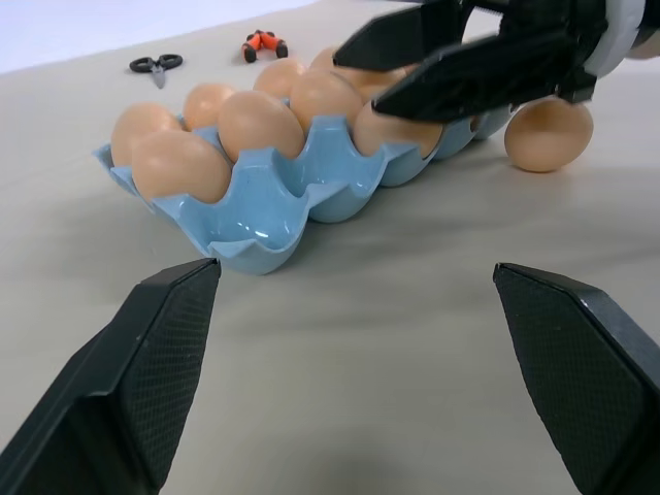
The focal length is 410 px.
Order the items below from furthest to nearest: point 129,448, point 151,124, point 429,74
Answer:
point 151,124 → point 429,74 → point 129,448

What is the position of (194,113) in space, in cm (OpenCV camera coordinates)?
(-7.3, -7.4, 22.2)

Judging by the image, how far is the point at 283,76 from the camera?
240mm

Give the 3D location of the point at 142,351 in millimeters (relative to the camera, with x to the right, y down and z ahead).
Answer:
(-28, 16, 62)

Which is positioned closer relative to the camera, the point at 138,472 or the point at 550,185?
the point at 138,472

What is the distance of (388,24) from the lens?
21.3 centimetres

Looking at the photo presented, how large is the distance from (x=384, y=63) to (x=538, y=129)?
0.09m

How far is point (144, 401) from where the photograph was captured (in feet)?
0.20

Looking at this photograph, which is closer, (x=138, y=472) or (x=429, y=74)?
(x=138, y=472)

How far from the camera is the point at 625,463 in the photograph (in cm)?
6.1

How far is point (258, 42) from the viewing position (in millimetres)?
541

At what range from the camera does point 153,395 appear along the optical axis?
0.212ft

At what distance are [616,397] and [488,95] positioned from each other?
13.4 centimetres

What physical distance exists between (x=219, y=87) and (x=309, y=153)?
0.07 meters

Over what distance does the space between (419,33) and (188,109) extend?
13.2cm

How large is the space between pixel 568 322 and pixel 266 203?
14.2 cm

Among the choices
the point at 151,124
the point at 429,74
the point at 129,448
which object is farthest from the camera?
the point at 151,124

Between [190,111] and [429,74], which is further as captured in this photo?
[190,111]

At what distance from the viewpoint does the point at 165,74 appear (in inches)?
19.30

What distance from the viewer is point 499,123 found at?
261mm

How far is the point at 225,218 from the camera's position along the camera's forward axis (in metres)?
0.19

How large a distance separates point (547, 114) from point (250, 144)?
0.16 m

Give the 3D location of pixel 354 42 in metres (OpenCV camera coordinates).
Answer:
(0.015, -0.114, 0.224)
